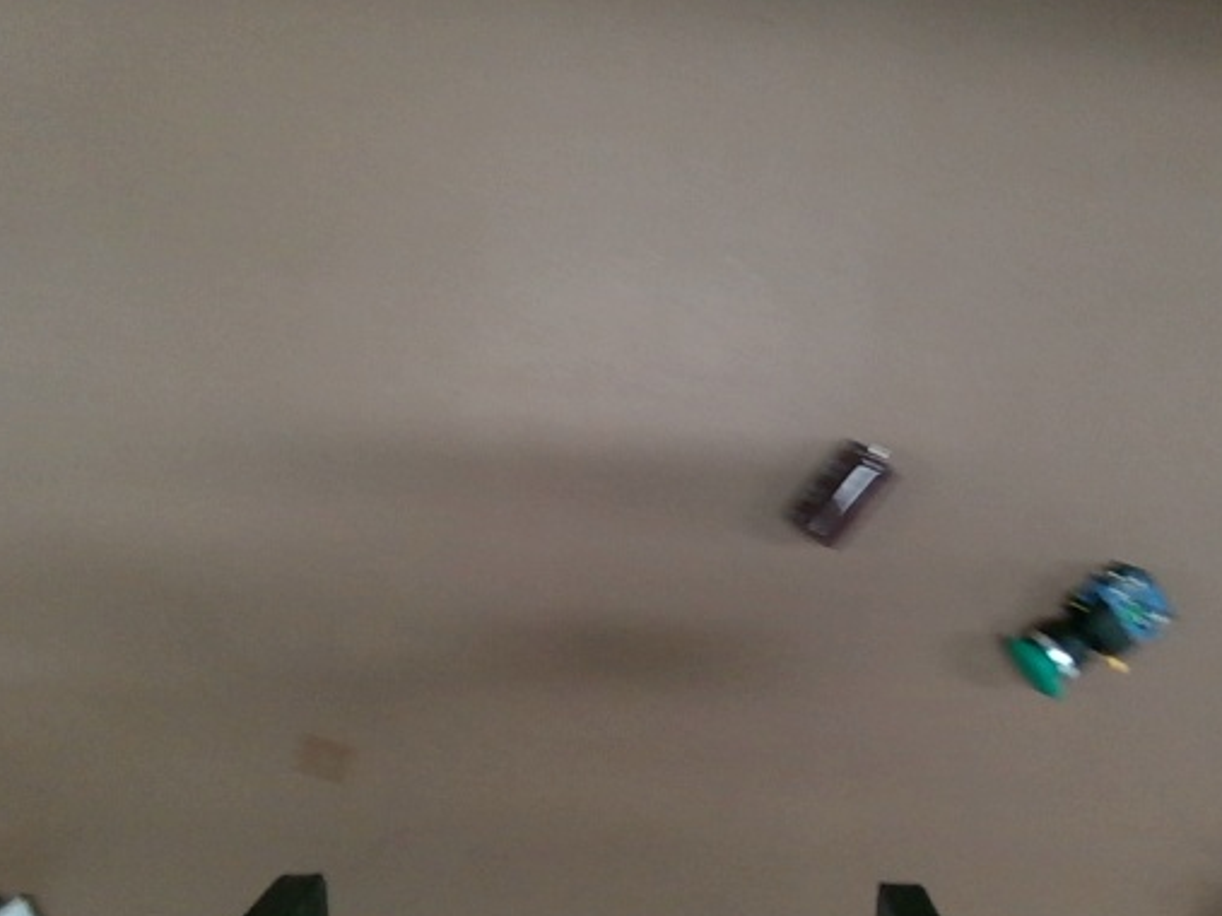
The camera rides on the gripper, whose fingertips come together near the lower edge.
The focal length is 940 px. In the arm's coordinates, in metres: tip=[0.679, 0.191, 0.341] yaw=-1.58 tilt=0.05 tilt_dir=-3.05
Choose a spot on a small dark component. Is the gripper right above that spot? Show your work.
Small dark component: pixel (844, 492)
Going straight down, the gripper lands at: (641, 569)
Offset right in the picture ≈ 0.104 m
Offset up in the picture ≈ 0.042 m
Picture right, in the arm's axes = (cos(yaw), sin(yaw)) = (cos(-1.58), sin(-1.58)) = (-0.009, -1.000)
Picture up, in the arm's axes = (-sin(yaw), cos(yaw)) = (1.000, -0.009)
Move = offset right * picture right + offset up * picture up = 0.104 * (-0.009, -1.000) + 0.042 * (1.000, -0.009) = (0.041, -0.104) m
Goal = tip + move = (0.679, 0.191) + (0.041, -0.104) = (0.720, 0.087) m
Distance to move = sqrt(0.041^2 + (-0.104)^2) = 0.112 m
Lined up (within 0.02 m)? 0.112 >= 0.02, so no
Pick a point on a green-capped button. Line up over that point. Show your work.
Green-capped button: pixel (1081, 635)
Going straight down, the gripper lands at: (641, 569)
Offset right in the picture ≈ 0.230 m
Offset up in the picture ≈ -0.035 m
Picture right, in the arm's axes = (cos(yaw), sin(yaw)) = (cos(-1.58), sin(-1.58)) = (-0.009, -1.000)
Picture up, in the arm's axes = (-sin(yaw), cos(yaw)) = (1.000, -0.009)
Move = offset right * picture right + offset up * picture up = 0.230 * (-0.009, -1.000) + (-0.035) * (1.000, -0.009) = (-0.037, -0.230) m
Goal = tip + move = (0.679, 0.191) + (-0.037, -0.230) = (0.642, -0.039) m
Distance to move = sqrt((-0.037)^2 + (-0.230)^2) = 0.233 m
Already lined up (within 0.02 m)? 0.233 >= 0.02, so no
